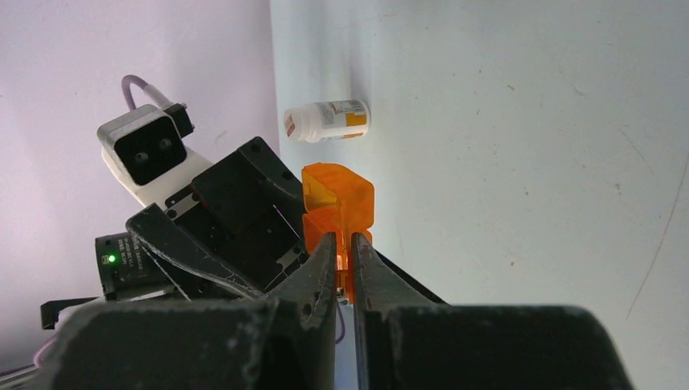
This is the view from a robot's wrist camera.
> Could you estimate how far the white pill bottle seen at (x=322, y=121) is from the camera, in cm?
About 42.7 cm from the camera.
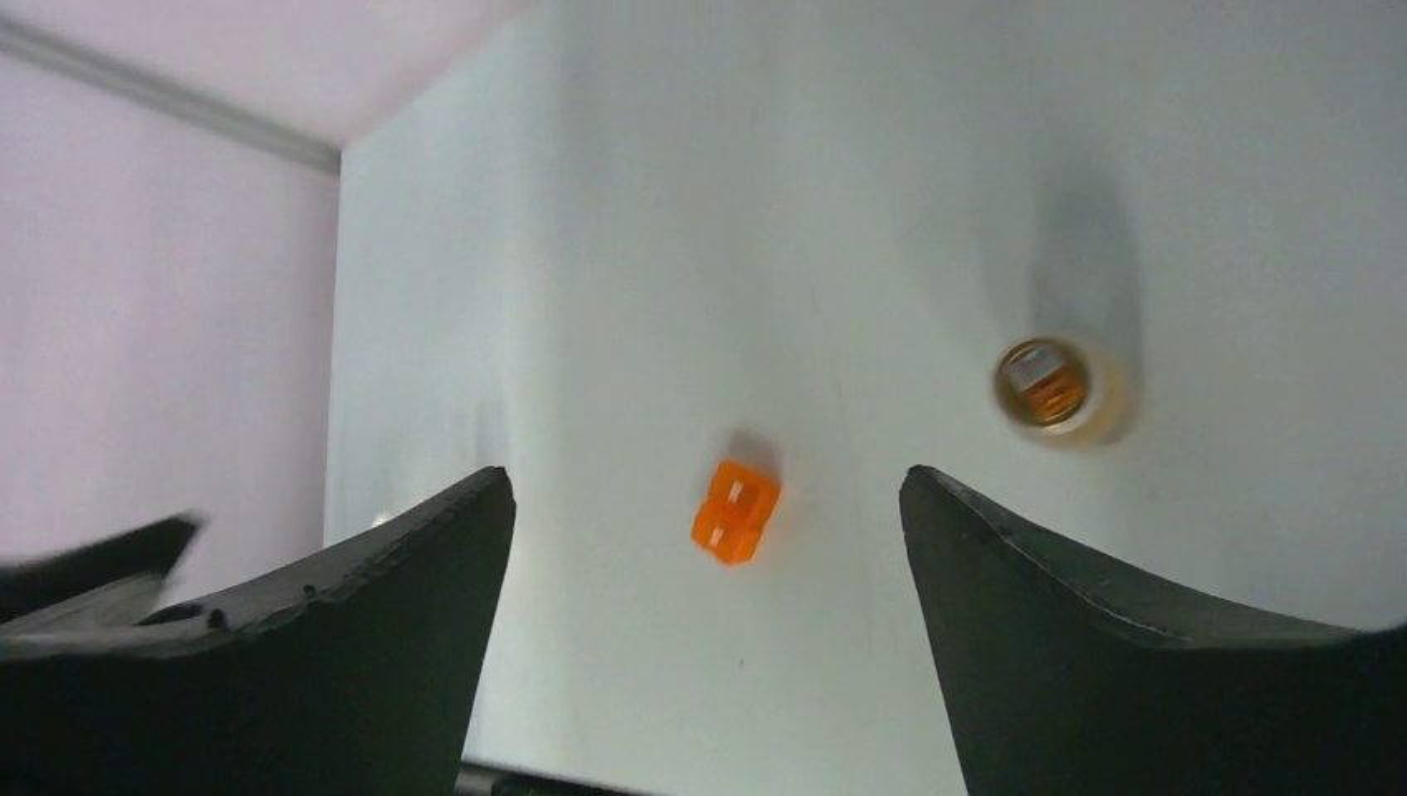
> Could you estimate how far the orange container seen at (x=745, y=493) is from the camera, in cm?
About 44.8 cm from the camera.
